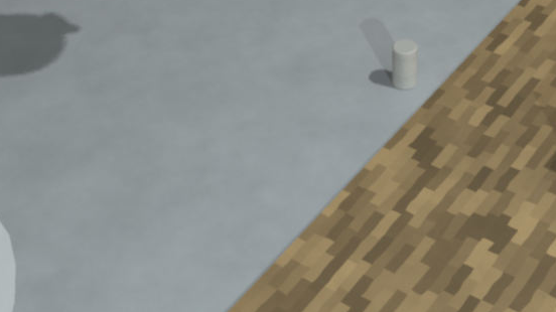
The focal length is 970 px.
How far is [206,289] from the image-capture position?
667mm

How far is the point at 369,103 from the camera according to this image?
2.617 feet

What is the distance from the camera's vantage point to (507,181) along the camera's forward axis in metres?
0.717

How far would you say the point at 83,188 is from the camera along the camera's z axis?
75.0cm

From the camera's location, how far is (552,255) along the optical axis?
66.2 centimetres

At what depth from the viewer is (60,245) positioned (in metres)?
0.708

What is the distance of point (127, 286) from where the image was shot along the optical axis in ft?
2.213

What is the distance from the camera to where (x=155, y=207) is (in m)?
0.728
